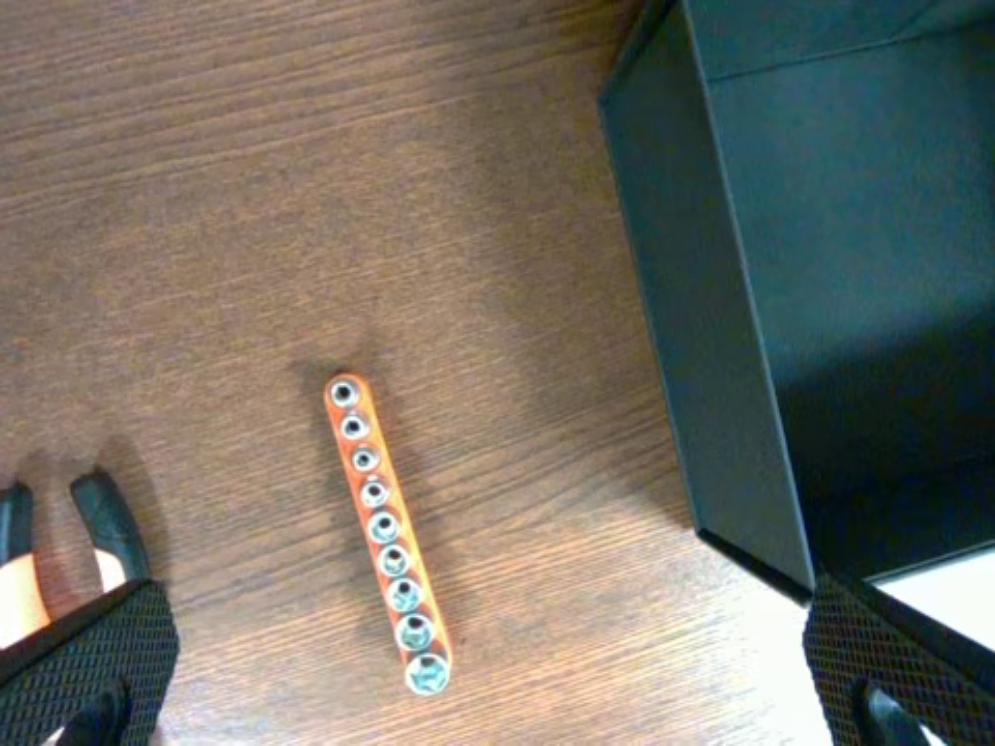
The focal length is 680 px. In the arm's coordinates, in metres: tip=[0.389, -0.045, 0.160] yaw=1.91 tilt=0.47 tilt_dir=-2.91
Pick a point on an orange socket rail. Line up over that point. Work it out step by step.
Orange socket rail: at (384, 533)
Spot straight below the gripper: (468, 464)
Gap right in the picture ≈ -0.030 m
Gap up in the picture ≈ -0.023 m
Picture right, in the arm's axes = (cos(yaw), sin(yaw)) = (cos(1.91), sin(1.91)) = (-0.333, 0.943)
Picture up, in the arm's axes = (-sin(yaw), cos(yaw)) = (-0.943, -0.333)
Move = gap right * picture right + gap up * picture up = -0.030 * (-0.333, 0.943) + (-0.023) * (-0.943, -0.333) = (0.032, -0.021) m
Goal = tip + move = (0.389, -0.045) + (0.032, -0.021) = (0.421, -0.066) m
Length of the move = sqrt(0.032^2 + (-0.021)^2) = 0.038 m
Already lined up (within 0.02 m)? 0.038 >= 0.02, so no
